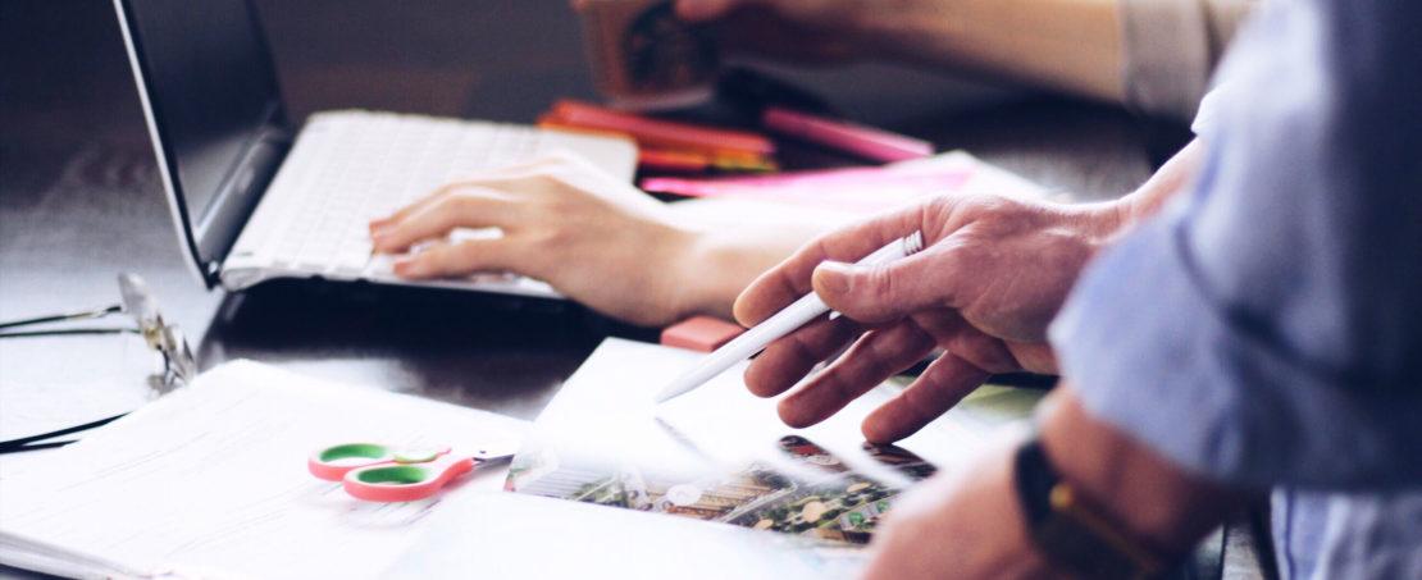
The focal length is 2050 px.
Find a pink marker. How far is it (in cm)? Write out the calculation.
Pixel: (847, 136)
Endpoints: (761, 117), (931, 154)
Apparent size = √((931 - 761)² + (154 - 117)²) = 174 px
True size ≈ 12.7 cm
Depth = focal length · true size / apparent size = 2050 · 12.7 / 174 = 149.6 cm
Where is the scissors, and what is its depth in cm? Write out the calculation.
Pixel: (399, 467)
Endpoints: (311, 473), (513, 455)
Apparent size = √((513 - 311)² + (473 - 455)²) = 203 px
True size ≈ 10.0 cm
Depth = focal length · true size / apparent size = 2050 · 10.0 / 203 = 101.0 cm
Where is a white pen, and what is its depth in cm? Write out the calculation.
Pixel: (775, 325)
Endpoints: (656, 400), (920, 234)
Apparent size = √((920 - 656)² + (400 - 234)²) = 312 px
True size ≈ 16.0 cm
Depth = focal length · true size / apparent size = 2050 · 16.0 / 312 = 105.1 cm
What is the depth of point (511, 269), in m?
1.199
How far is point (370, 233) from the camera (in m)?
1.244
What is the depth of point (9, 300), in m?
1.244
